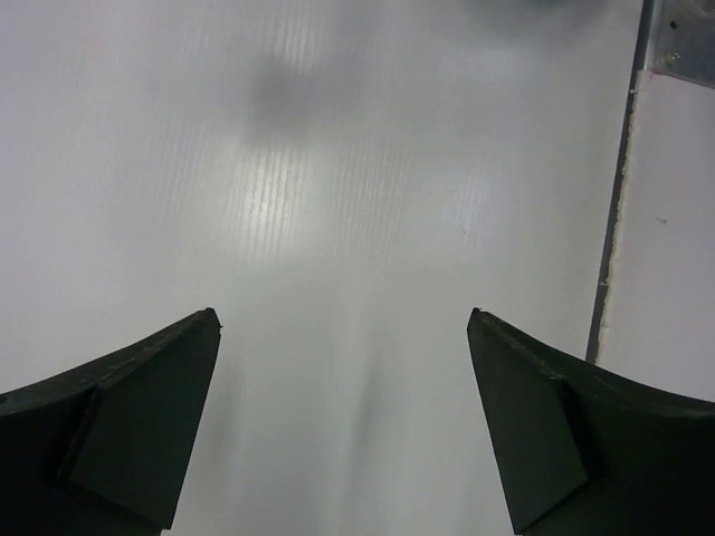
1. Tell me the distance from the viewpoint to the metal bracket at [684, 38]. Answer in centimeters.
36.4 cm
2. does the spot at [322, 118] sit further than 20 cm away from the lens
yep
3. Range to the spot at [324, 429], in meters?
0.323 m
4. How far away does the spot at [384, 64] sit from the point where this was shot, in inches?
12.8 in
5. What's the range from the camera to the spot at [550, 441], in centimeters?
8.8 cm
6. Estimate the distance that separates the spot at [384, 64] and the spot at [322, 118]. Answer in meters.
0.064 m
